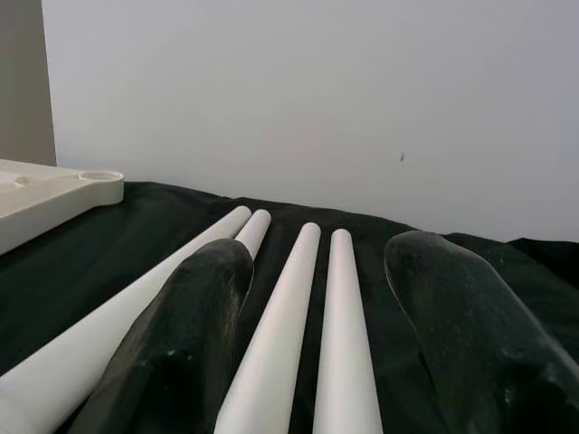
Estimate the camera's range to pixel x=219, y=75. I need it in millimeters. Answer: I'd say 543 millimeters.
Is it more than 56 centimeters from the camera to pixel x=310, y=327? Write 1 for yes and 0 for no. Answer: 0
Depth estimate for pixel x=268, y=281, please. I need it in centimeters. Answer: 34.0 centimeters from the camera.
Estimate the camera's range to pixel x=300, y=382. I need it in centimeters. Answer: 21.9 centimeters, roughly.
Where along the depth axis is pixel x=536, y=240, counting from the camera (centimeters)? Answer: Close to 56.3 centimeters.
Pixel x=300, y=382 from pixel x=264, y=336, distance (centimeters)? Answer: Close to 3.5 centimeters.
